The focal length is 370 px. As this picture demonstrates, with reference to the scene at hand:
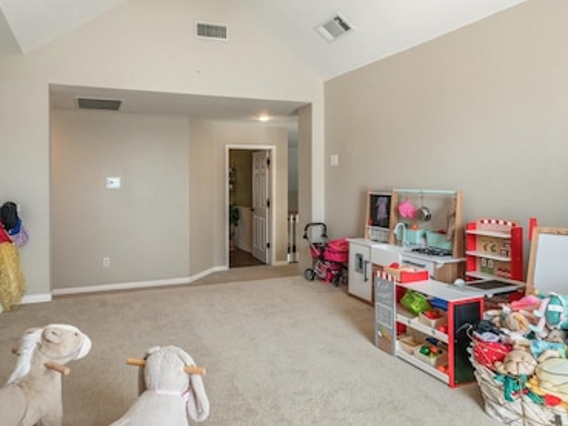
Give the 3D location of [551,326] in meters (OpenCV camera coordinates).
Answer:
(1.30, 0.56, 2.20)

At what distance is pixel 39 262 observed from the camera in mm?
3264

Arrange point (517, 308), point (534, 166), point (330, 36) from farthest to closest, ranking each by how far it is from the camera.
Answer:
point (330, 36), point (534, 166), point (517, 308)

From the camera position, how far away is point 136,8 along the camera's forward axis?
3.45 m

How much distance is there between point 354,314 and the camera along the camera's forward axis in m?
3.48

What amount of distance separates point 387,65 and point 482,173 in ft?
4.64

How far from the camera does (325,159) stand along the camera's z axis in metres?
4.75

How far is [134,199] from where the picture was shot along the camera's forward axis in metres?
4.86

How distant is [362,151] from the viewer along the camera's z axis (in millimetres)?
4190

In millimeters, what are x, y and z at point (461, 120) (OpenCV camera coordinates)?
(1372, -764, 3274)

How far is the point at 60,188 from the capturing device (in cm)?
437

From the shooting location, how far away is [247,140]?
6.13 m

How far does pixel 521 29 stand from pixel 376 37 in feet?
3.87

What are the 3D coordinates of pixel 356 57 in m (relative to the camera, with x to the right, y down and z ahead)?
(0.71, -1.65, 4.02)

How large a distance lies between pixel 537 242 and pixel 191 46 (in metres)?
3.39

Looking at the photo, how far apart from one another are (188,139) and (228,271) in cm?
226

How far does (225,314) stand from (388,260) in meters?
1.53

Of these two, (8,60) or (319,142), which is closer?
(8,60)

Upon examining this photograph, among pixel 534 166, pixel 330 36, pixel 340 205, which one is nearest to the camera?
pixel 534 166

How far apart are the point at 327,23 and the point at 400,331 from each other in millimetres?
2871

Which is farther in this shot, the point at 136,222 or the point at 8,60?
the point at 136,222

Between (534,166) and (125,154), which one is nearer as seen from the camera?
(534,166)

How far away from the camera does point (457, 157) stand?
333cm
